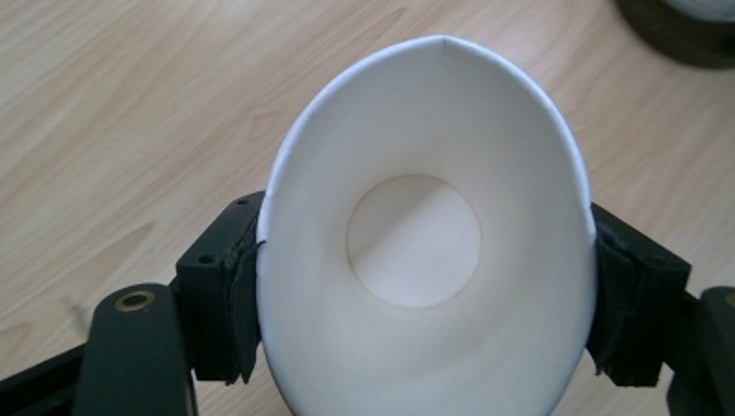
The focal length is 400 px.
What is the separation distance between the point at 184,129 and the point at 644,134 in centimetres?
24.1

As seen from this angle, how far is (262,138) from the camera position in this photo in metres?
0.209

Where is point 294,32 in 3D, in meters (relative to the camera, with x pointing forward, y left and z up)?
(0.222, 0.040, 0.097)

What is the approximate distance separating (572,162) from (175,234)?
180 millimetres

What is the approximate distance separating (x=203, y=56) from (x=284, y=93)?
0.051 metres

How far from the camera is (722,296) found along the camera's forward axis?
0.208ft

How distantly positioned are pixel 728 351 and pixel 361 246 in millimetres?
107

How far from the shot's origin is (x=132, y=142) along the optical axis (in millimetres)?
208

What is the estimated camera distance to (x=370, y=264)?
5.78 inches

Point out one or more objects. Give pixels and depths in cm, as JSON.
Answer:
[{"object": "cup", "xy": [420, 156], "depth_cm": 12.7}]

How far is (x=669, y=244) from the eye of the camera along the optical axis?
19.7cm

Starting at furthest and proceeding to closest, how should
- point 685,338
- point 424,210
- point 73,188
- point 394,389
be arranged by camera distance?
point 73,188 > point 424,210 > point 394,389 > point 685,338

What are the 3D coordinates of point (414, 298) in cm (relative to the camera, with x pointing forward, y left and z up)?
(14.1, -1.7, -3.2)

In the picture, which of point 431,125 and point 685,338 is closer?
point 685,338

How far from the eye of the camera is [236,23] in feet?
0.734

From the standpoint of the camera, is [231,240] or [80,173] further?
[80,173]

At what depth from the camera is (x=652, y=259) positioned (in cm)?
7.0

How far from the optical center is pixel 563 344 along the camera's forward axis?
79 mm
